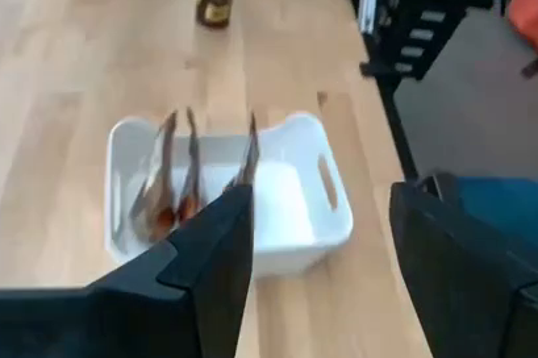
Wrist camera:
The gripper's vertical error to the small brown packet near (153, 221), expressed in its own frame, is 5.0 in down.
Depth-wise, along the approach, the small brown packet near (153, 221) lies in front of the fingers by 7.8 in.
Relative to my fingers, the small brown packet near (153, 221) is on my left.
